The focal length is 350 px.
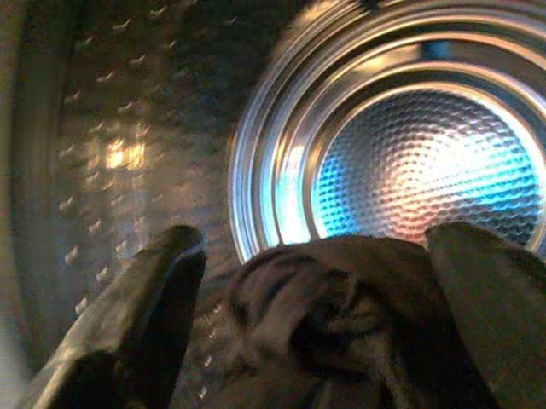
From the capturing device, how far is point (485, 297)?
0.238ft

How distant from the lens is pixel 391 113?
51.0cm

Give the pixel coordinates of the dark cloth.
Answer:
(341, 306)

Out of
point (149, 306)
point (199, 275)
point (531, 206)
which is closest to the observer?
point (149, 306)

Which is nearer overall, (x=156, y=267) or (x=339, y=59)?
(x=156, y=267)

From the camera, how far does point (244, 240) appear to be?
1.840 ft

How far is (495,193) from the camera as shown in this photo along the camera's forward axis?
442 millimetres

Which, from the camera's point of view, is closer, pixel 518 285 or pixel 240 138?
pixel 518 285

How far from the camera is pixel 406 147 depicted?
0.503m

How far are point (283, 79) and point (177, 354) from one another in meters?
0.516

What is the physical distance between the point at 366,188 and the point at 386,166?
0.056 meters

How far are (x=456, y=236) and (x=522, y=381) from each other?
3.4cm

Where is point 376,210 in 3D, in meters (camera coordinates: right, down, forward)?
(0.160, 0.014, 0.535)

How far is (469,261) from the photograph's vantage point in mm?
79

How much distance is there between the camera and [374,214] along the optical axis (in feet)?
1.768

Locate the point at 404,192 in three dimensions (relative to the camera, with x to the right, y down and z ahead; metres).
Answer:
(0.194, -0.013, 0.508)

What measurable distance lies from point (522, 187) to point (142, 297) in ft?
1.623

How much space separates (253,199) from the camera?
58.8 centimetres
